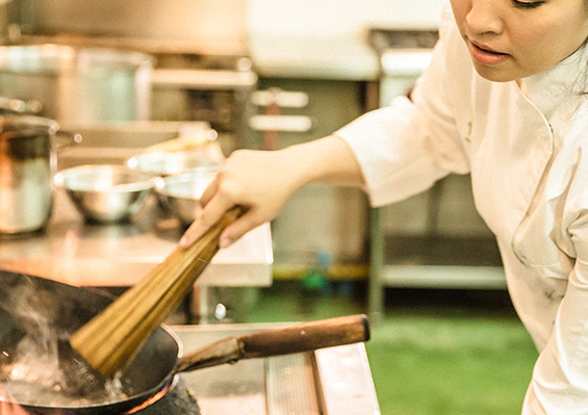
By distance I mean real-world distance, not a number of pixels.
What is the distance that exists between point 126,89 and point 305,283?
1.36 meters

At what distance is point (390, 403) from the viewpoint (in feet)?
9.89

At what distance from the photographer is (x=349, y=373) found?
1.25 m

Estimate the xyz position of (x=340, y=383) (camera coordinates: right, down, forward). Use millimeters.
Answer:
(61, 229, 1230)

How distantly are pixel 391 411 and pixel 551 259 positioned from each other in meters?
1.89

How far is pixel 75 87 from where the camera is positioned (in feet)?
8.67

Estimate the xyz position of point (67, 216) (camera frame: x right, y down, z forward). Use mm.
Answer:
(-450, 19, 1849)

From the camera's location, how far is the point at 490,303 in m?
3.86

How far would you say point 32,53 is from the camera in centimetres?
308

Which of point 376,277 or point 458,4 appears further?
point 376,277

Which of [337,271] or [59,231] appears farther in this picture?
[337,271]

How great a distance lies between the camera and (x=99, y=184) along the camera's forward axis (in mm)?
1932

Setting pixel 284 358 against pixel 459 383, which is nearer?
pixel 284 358

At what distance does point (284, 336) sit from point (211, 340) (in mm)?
273

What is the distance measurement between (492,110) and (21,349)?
72 cm

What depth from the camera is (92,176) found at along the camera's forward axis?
1.94 meters

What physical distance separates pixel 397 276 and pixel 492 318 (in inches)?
17.3

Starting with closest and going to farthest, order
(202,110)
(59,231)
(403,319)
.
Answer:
(59,231), (202,110), (403,319)

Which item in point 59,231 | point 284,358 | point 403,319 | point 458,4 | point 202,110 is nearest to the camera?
point 458,4

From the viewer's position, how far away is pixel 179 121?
307 centimetres

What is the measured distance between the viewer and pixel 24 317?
4.13 ft

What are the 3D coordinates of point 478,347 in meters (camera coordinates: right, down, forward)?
(0.67, 0.51, 3.43)

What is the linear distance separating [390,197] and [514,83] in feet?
1.03
